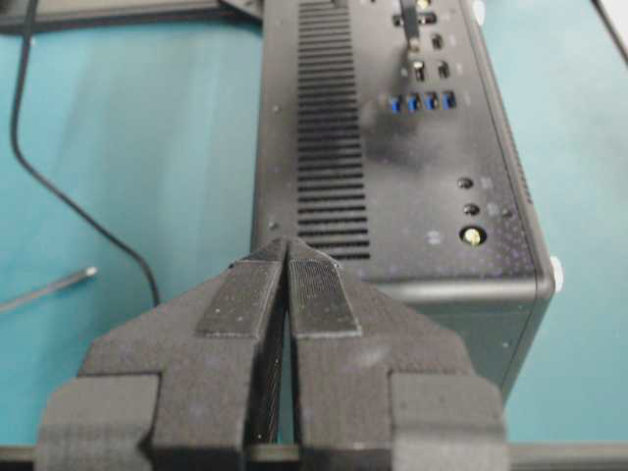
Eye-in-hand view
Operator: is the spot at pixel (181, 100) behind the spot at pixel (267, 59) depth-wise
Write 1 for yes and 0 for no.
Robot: 1
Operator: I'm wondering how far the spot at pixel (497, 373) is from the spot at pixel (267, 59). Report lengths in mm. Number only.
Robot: 192
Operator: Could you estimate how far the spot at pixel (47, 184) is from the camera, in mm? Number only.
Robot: 542
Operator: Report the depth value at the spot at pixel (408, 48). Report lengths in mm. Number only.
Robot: 320
